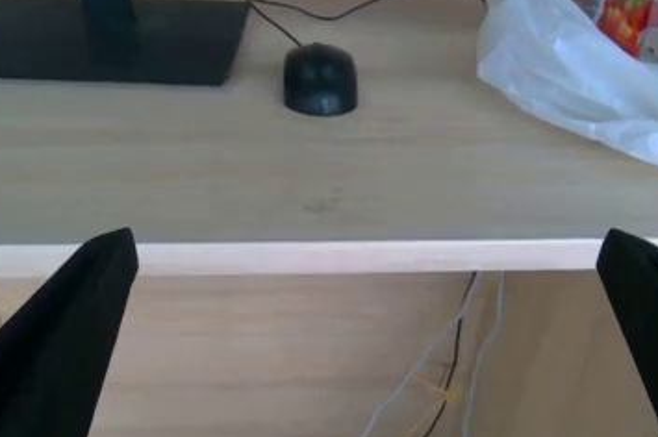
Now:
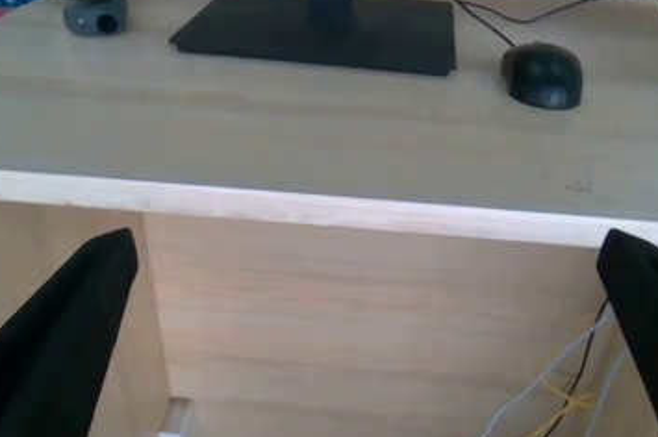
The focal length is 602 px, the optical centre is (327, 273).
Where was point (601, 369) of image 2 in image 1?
[474, 357]
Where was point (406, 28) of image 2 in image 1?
[192, 34]
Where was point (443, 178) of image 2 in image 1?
[157, 209]
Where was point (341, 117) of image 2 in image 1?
[74, 143]
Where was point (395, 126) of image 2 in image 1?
[133, 149]
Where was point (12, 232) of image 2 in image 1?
out of view
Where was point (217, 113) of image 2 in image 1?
out of view
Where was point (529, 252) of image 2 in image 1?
hidden
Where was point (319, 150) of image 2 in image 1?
[24, 187]
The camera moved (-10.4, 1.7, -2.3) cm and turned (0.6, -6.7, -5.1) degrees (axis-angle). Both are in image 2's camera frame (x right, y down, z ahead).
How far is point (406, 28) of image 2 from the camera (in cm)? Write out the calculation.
In image 1: (192, 34)
Lens distortion: small
Without the rotation = (192, 34) rotated by (-0.6, 6.7, 5.1) degrees = (286, 38)
Shift in x = 286 - 406 = -120 px
Pixels from centre = 286 - 327 = -41 px
Depth = (focal length * move right - pixels from centre * move ahead) / shift = (602 * (-10.4) - (-41) * (-2.3)) / (-120) = (-6260.8 - 94.3) / (-120) = -6355.1 / (-120) = 53.0 cm
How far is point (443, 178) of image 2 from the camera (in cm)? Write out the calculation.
In image 1: (157, 209)
Lens distortion: small
Without the rotation = (157, 209) rotated by (-0.6, 6.7, 5.1) degrees = (237, 205)
Shift in x = 237 - 443 = -206 px
Pixels from centre = 237 - 327 = -90 px
Depth = (focal length * move right - pixels from centre * move ahead) / shift = (602 * (-10.4) - (-90) * (-2.3)) / (-206) = (-6260.8 - 207) / (-206) = -6467.8 / (-206) = 31.4 cm
